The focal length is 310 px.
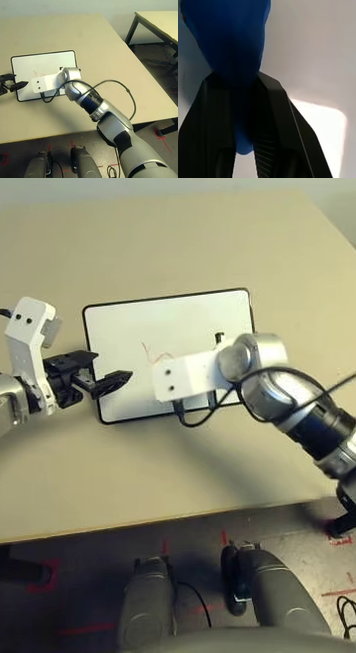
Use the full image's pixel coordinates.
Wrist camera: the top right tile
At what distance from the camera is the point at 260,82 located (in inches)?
5.07

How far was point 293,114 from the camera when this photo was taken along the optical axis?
10.8 cm

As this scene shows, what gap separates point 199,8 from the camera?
120 millimetres

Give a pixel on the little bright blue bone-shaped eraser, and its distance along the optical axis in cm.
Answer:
[226,22], 12.3 cm

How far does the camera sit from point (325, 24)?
174mm

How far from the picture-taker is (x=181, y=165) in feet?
0.268

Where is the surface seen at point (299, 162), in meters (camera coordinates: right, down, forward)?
(0.009, 0.021, 0.091)

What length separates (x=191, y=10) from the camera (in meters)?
0.121

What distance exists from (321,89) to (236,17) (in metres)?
0.087

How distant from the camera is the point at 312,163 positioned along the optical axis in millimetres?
89

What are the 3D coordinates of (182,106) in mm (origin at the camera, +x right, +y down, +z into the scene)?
(-46, 10, 166)

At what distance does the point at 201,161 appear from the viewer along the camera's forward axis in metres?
0.082
